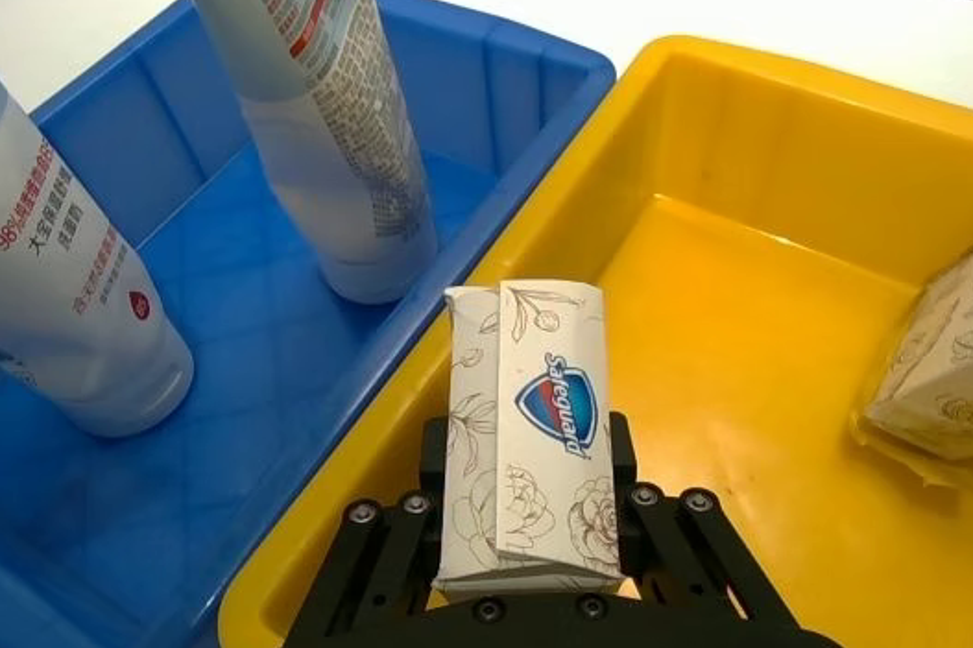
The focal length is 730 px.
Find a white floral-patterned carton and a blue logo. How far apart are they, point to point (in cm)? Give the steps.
White floral-patterned carton: at (528, 519), depth ≈ 14.3 cm
Blue logo: at (558, 403), depth ≈ 15.3 cm
Difference in the image plane ≈ 2.3 cm
Depth difference = 15.3 − 14.3 = 1.0 cm
Total distance = √(difference in the image plane² + depth difference²) = √(2.3² + 1.0²) = 2.5 cm
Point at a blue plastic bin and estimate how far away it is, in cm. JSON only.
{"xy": [82, 554], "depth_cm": 24.1}
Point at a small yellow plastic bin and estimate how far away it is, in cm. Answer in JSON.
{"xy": [759, 205], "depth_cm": 27.1}
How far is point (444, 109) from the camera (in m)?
0.29
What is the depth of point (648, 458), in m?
0.24
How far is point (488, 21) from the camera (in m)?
0.26
